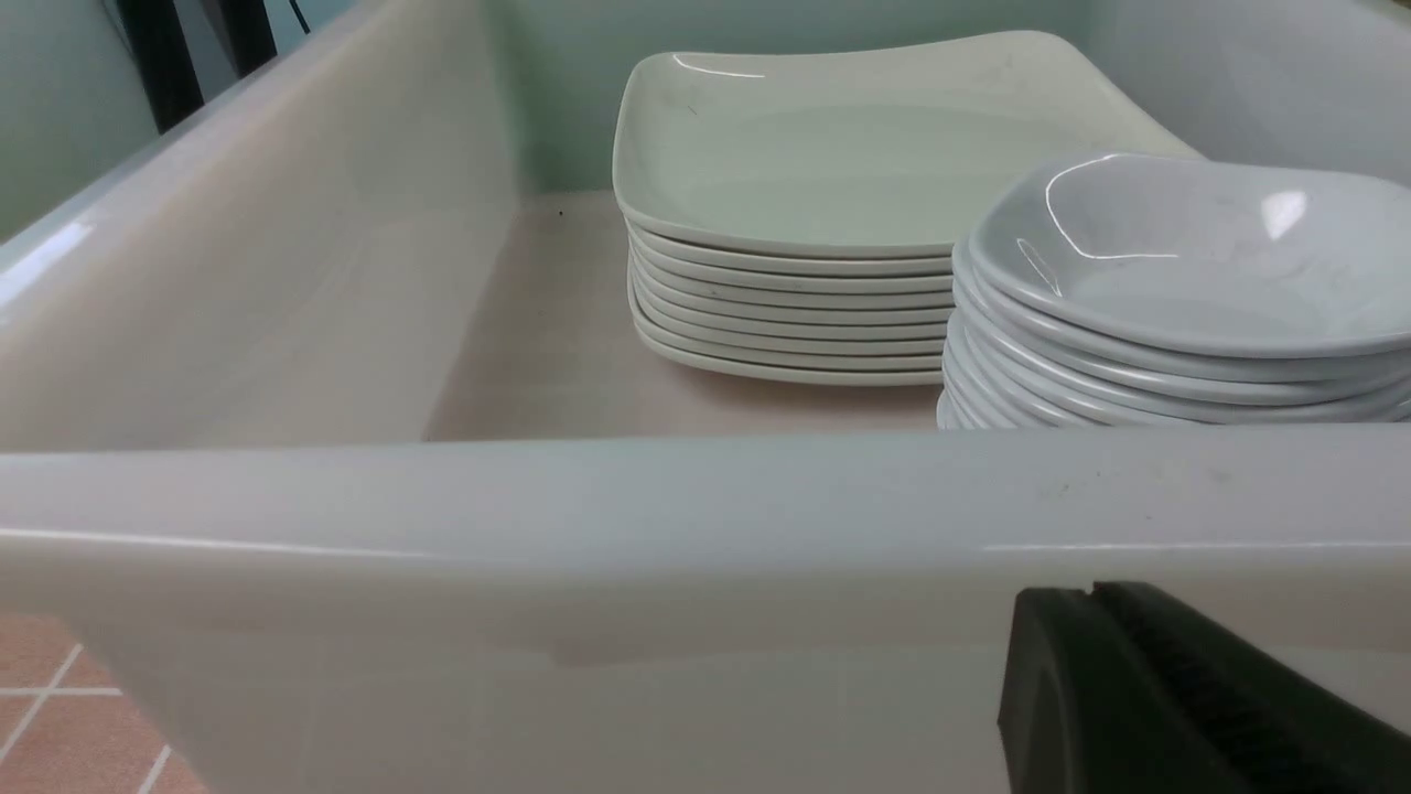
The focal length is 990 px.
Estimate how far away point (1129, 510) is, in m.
0.12
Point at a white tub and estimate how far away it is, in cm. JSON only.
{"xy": [556, 604], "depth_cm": 12.7}
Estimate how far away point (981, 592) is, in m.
0.12
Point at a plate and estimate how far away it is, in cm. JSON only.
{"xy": [840, 156], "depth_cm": 50.4}
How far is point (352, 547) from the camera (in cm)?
12.8
